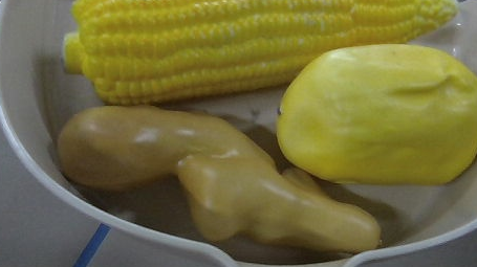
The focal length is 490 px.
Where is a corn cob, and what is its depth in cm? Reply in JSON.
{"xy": [150, 42], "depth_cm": 19.0}
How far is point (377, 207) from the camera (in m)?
0.212
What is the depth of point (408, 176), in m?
0.202
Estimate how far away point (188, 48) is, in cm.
19.4
